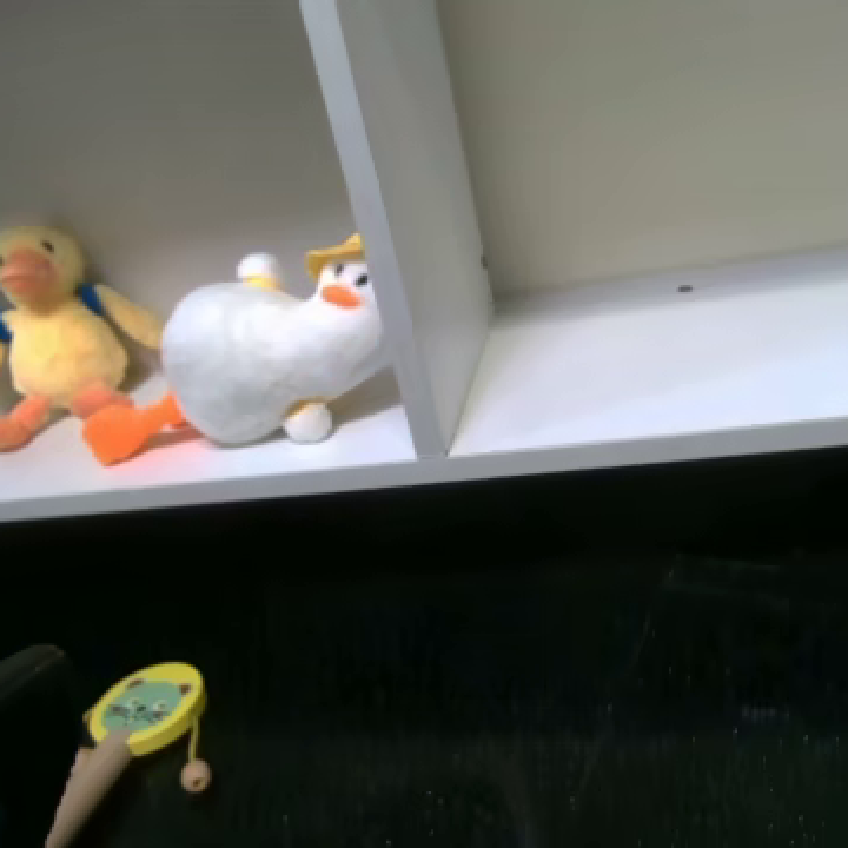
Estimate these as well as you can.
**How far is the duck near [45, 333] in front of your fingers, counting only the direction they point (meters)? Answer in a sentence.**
Moving straight along its axis, the tool tip reaches the level of the duck near [45, 333] after 0.299 m.

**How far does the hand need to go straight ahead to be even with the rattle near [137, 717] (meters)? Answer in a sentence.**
The axial distance from the jaws to the rattle near [137, 717] is 0.126 m.

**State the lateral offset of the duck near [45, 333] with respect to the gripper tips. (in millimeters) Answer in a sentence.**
Measured left/right from the fingertips, the duck near [45, 333] sits 243 mm to the left.

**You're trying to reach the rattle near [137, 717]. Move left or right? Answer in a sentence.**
Relative to my fingers, the rattle near [137, 717] is on my left.

